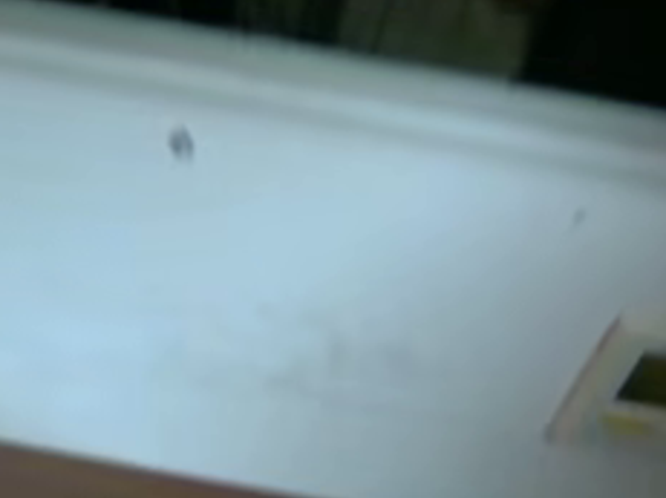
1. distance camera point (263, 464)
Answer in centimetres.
82.7 cm
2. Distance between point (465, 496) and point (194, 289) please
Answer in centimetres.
32.5 cm
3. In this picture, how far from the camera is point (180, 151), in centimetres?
64.7 cm
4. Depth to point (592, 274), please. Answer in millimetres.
727 mm
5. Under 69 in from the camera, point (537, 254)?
yes
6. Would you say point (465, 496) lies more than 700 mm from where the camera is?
yes
